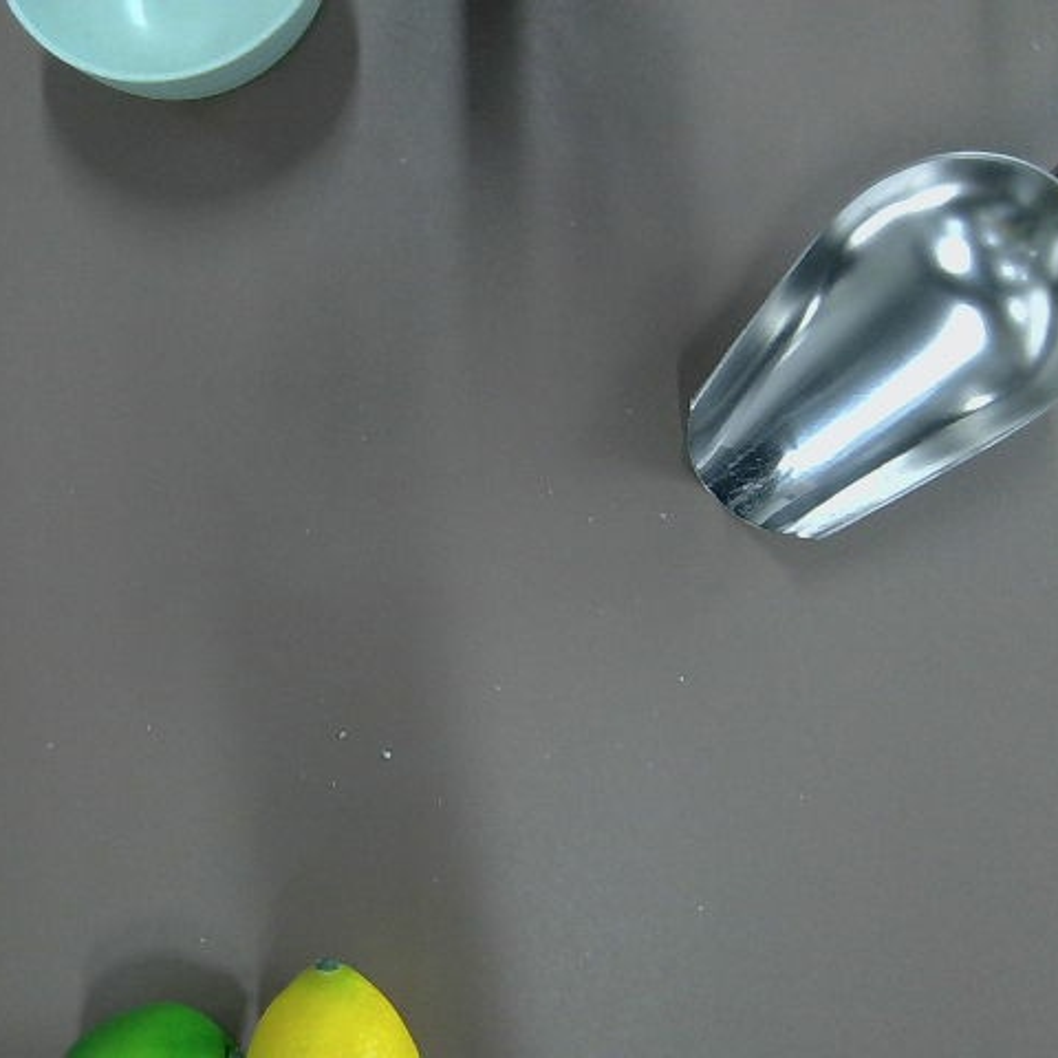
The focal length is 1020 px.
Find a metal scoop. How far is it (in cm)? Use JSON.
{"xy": [922, 331], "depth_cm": 36.4}
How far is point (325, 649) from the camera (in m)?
0.41
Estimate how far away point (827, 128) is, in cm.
39.5
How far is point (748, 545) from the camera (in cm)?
39.3
